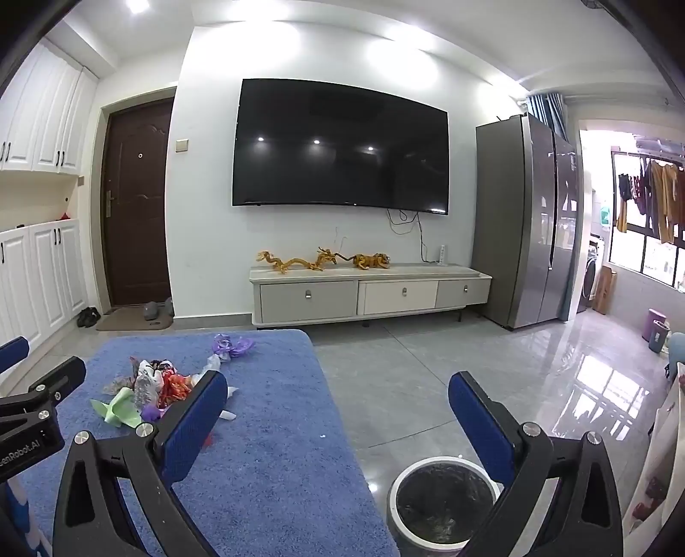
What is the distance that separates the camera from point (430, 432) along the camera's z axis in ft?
2.910

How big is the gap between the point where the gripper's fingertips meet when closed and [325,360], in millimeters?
1310

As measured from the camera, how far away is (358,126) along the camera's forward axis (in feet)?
4.826

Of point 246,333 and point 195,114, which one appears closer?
point 246,333

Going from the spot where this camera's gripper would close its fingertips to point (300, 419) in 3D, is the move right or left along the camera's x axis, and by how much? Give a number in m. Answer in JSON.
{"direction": "left", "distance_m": 0.058}

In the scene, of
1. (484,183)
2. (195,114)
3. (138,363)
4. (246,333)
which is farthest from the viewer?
(484,183)

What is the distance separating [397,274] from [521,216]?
43.25 inches

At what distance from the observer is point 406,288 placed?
170.0cm

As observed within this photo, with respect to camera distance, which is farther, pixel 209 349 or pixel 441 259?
pixel 441 259

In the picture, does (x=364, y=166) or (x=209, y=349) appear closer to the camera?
(x=209, y=349)

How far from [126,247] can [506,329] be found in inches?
133.29

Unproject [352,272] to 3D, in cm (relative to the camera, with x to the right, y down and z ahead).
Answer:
(9.2, -16.3, 161.8)

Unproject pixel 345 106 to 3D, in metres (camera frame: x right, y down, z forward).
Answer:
(0.051, -1.270, 1.402)

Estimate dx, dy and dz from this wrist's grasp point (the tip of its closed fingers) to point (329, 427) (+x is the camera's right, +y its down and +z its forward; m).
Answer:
(-0.014, 0.153, 0.226)

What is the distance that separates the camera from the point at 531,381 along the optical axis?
3.708 feet

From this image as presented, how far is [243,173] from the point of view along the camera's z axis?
4.531 feet

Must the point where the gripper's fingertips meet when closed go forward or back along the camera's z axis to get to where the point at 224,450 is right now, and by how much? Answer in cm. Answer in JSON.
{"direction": "forward", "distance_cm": 16.1}

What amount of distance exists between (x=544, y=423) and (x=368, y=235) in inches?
62.53

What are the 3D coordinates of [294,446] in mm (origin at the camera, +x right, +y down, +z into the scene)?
(-59, 201, 315)

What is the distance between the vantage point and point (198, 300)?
161.8 cm

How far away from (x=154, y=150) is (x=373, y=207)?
2.001 m

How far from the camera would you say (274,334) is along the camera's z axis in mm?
638

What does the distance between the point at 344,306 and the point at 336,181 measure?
31.43 inches

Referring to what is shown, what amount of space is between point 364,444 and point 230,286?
129.2cm

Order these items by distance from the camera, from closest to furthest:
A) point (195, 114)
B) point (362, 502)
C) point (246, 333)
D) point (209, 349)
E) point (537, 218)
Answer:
point (362, 502) < point (209, 349) < point (246, 333) < point (195, 114) < point (537, 218)

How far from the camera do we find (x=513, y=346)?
5.037ft

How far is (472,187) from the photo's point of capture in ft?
6.381
